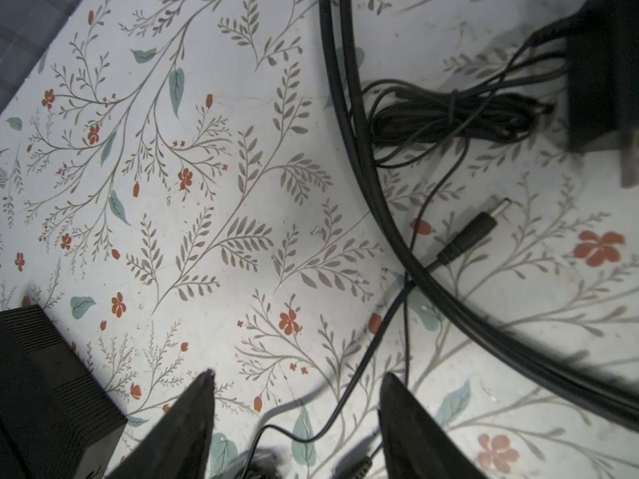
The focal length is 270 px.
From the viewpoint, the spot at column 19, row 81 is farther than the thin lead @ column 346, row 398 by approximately 4.8 inches.
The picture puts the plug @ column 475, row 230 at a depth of 4.9 inches.
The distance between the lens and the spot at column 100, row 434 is 6.9 inches.
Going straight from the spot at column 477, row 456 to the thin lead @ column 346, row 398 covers 2.3 inches.
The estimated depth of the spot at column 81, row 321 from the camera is 8.2 inches.
